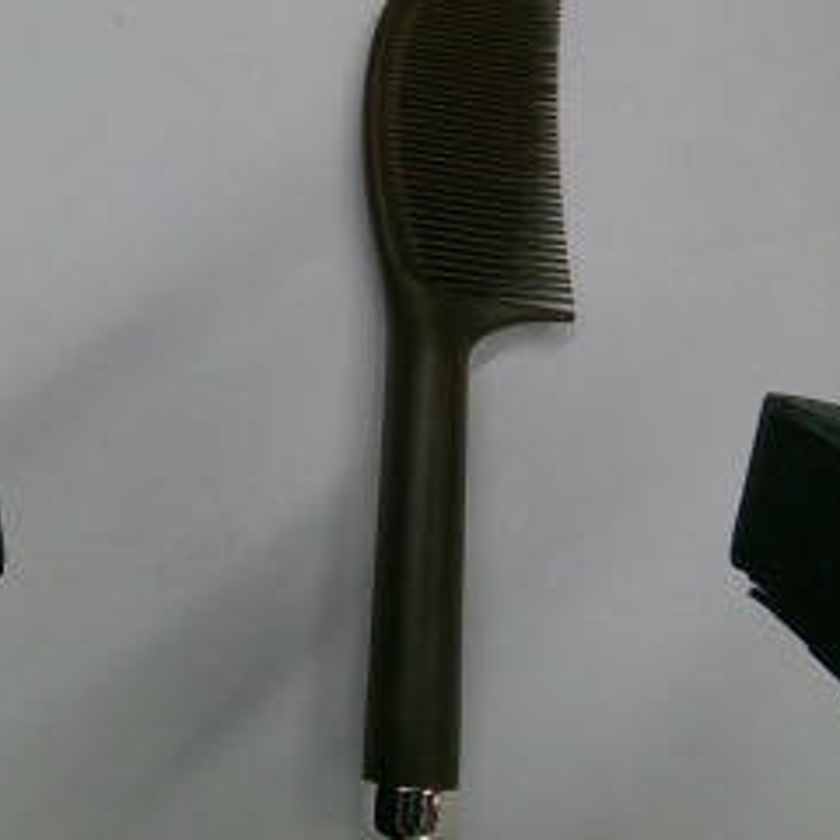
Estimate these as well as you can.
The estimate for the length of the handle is 3.8 in.
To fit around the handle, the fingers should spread 0.7 in.
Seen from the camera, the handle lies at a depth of 6.5 in.
